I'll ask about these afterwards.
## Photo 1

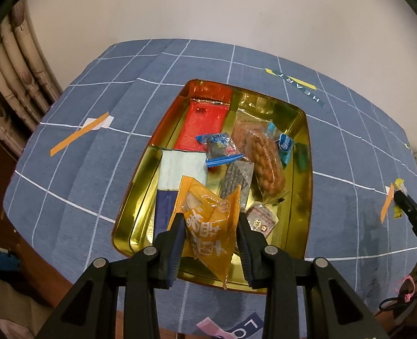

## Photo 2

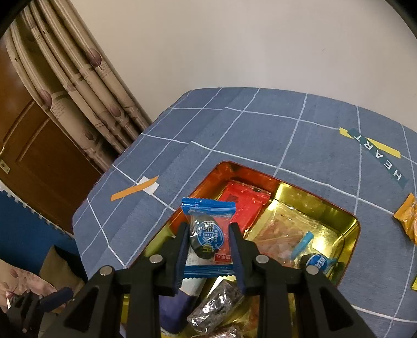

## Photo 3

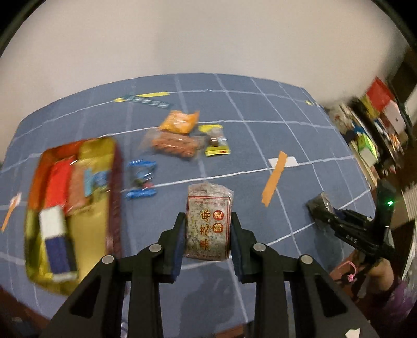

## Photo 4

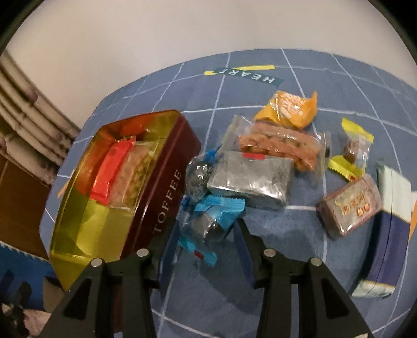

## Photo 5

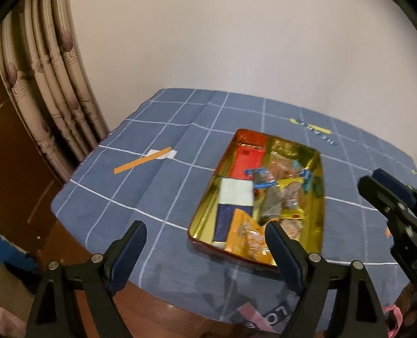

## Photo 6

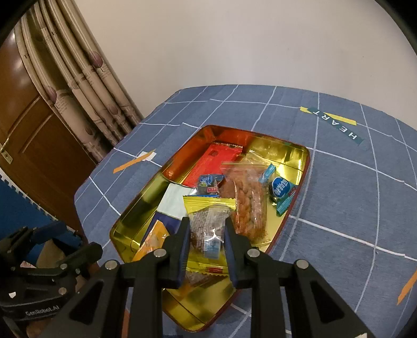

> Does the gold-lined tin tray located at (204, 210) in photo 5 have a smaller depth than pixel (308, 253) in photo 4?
Nope.
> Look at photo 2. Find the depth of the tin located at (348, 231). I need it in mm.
118
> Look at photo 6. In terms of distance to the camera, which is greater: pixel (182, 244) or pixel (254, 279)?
pixel (182, 244)
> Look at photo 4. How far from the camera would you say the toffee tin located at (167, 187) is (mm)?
133
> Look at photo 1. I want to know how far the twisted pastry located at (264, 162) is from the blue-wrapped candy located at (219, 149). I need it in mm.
52
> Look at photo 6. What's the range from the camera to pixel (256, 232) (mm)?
158
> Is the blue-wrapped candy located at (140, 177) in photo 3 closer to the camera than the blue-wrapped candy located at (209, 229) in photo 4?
Nope.
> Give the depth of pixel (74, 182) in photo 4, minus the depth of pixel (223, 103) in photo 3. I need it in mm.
-176
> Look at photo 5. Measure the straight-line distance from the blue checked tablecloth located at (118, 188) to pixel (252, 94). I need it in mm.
505
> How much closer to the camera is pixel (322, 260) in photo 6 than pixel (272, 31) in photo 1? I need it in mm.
202
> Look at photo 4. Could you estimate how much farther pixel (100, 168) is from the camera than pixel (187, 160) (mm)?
60
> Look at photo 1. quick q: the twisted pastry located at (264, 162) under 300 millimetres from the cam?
Yep.
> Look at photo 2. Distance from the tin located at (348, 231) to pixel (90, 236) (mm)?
445
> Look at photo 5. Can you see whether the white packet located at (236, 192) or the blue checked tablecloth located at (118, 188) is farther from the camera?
blue checked tablecloth
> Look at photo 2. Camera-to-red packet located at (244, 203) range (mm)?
196
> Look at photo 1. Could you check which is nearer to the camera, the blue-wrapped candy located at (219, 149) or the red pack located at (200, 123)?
blue-wrapped candy
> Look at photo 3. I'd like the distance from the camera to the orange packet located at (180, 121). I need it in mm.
277
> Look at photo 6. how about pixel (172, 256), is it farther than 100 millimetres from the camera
Nope.
